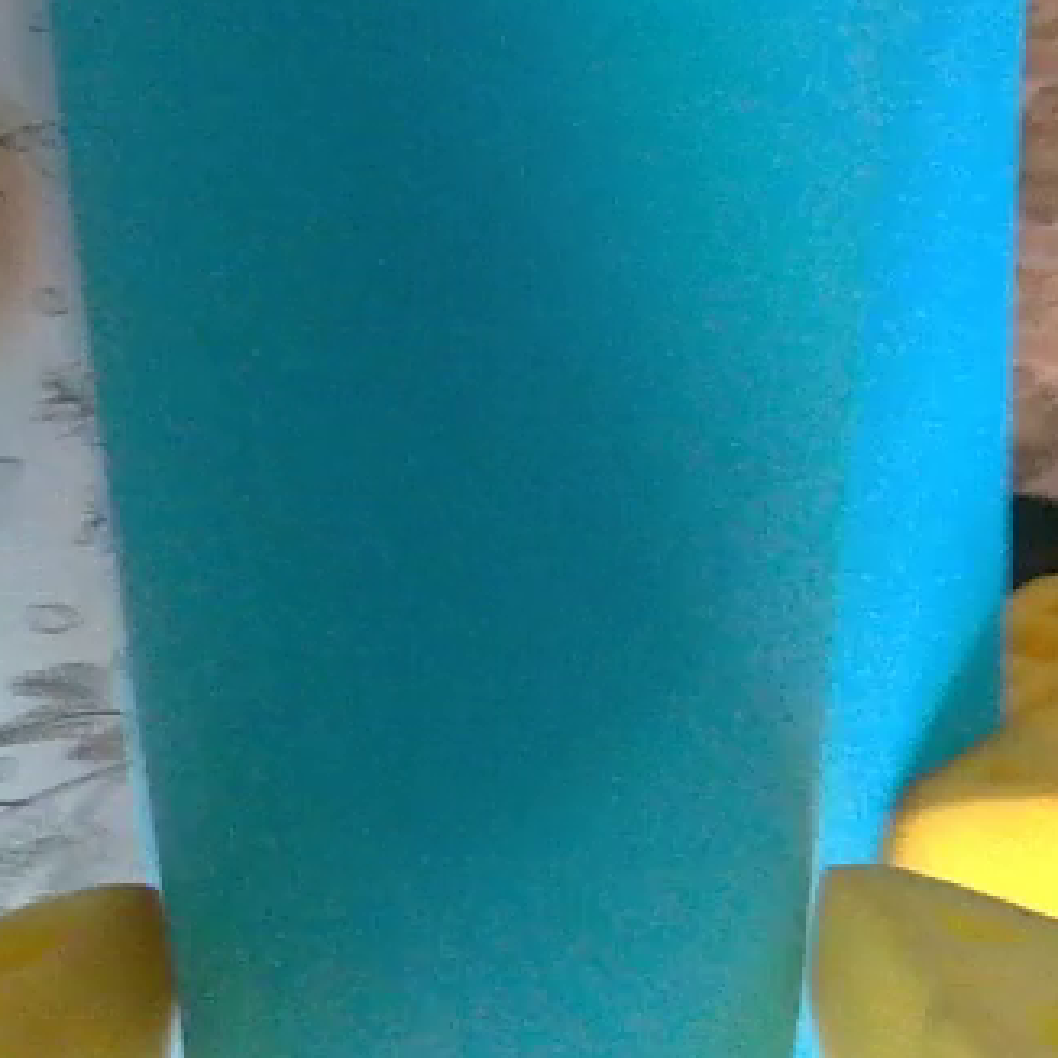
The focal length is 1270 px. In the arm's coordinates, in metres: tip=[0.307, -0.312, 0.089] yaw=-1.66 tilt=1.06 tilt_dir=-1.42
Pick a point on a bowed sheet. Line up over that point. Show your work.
Bowed sheet: pixel (522, 444)
Going straight down, the gripper lands at: (491, 938)
Offset right in the picture ≈ -0.006 m (measured in the arm's xy plane; from this camera angle, the point appears right of the landing spot)
Offset up in the picture ≈ 0.040 m
Picture right, in the arm's axes = (cos(yaw), sin(yaw)) = (cos(-1.66), sin(-1.66)) = (-0.089, -0.996)
Picture up, in the arm's axes = (-sin(yaw), cos(yaw)) = (0.996, -0.089)
Move = offset right · picture right + offset up · picture up = -0.006 · (-0.089, -0.996) + 0.040 · (0.996, -0.089) = (0.040, 0.002) m
New position = tip + move = (0.307, -0.312) + (0.040, 0.002) = (0.347, -0.310) m
Length of the move = √(0.040² + 0.002²) = 0.040 m
Lined up before moving (within 0.02 m)? 0.040 ≥ 0.02, so no
